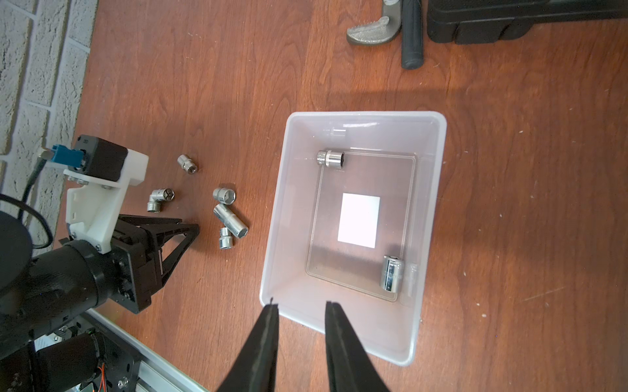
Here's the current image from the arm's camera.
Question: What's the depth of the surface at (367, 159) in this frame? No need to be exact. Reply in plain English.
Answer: 22 centimetres, roughly.

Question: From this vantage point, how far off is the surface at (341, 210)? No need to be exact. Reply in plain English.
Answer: I'd say 22 centimetres.

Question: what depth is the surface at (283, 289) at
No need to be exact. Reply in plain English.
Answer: Somewhere near 19 centimetres.

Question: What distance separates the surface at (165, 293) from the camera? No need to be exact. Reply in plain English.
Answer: 32 centimetres, roughly.

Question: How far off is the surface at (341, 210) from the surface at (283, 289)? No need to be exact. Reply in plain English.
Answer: It comes to 9 centimetres.

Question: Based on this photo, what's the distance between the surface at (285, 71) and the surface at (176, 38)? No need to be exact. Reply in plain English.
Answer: Around 25 centimetres, point to point.

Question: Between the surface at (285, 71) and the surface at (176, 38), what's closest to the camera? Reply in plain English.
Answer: The surface at (285, 71) is closer to the camera.

